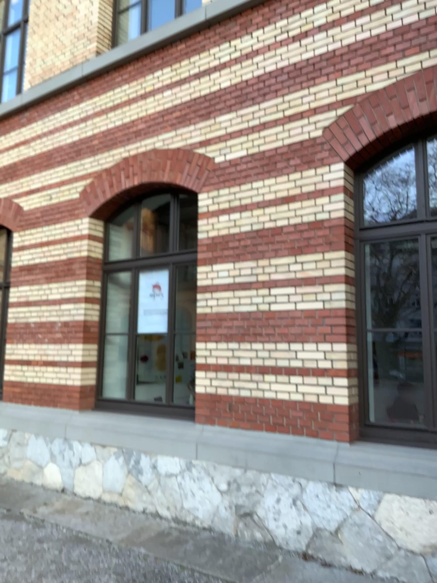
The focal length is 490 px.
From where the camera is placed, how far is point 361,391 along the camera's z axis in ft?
13.4

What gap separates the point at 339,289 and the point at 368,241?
0.88 meters

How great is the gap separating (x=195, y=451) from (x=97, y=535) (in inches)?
42.7

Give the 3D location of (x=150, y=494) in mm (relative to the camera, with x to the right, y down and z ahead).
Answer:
(-679, 2104, 4898)

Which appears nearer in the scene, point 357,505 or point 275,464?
point 357,505

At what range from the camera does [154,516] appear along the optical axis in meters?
4.49

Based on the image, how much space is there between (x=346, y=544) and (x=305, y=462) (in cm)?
65

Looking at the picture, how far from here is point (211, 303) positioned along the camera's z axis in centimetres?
482

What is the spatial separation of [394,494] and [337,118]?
3087 millimetres

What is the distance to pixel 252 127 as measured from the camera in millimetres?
4766

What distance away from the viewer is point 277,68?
4719 millimetres

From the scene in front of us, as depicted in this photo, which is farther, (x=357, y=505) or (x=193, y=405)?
(x=193, y=405)

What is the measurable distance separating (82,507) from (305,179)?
3.77 m

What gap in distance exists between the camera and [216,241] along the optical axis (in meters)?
4.88

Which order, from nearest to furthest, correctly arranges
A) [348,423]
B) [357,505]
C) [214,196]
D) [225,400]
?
[357,505] < [348,423] < [225,400] < [214,196]

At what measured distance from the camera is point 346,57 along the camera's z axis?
429 centimetres

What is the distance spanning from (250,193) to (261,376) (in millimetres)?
1730

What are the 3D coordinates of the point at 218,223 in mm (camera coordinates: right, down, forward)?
(9, -623, 4891)

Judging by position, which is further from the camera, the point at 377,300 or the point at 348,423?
the point at 377,300

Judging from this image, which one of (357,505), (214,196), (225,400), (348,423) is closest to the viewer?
(357,505)

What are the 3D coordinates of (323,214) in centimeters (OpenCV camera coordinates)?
(92, -62, 423)

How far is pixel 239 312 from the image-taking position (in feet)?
15.2

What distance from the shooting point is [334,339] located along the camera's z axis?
4.07m
